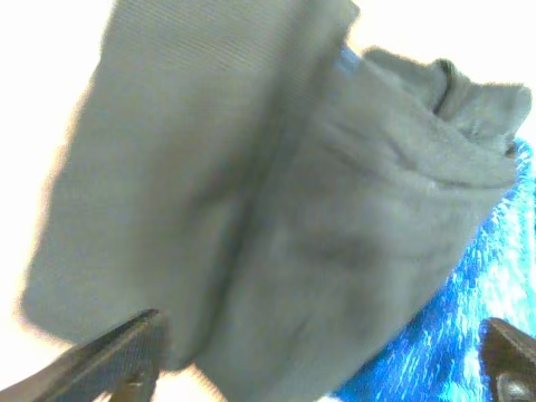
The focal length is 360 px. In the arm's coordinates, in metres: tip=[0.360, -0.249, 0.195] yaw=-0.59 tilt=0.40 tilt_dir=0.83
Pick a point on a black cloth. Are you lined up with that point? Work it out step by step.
Black cloth: at (278, 190)
Where the gripper would land: (310, 259)
Gap right in the image: about -0.016 m
Gap up in the image: about 0.034 m
Image right, in the arm's axes = (cos(yaw), sin(yaw)) = (cos(-0.59), sin(-0.59)) = (0.831, -0.556)
Image up, in the arm's axes = (-sin(yaw), cos(yaw)) = (0.556, 0.831)
Move = gap right * image right + gap up * image up = -0.016 * (0.831, -0.556) + 0.034 * (0.556, 0.831) = (0.006, 0.037) m
New position = tip + move = (0.360, -0.249) + (0.006, 0.037) = (0.366, -0.212) m
Distance to move = sqrt(0.006^2 + 0.037^2) = 0.037 m
Lined up (within 0.02 m)? 0.037 >= 0.02, so no
